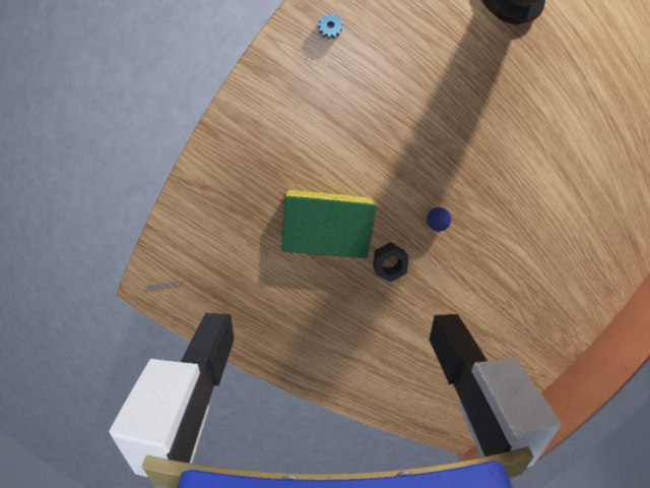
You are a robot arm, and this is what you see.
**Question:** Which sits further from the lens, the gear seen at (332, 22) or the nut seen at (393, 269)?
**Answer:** the nut

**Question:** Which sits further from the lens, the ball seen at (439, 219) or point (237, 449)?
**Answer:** point (237, 449)

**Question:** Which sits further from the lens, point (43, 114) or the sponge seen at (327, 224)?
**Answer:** point (43, 114)

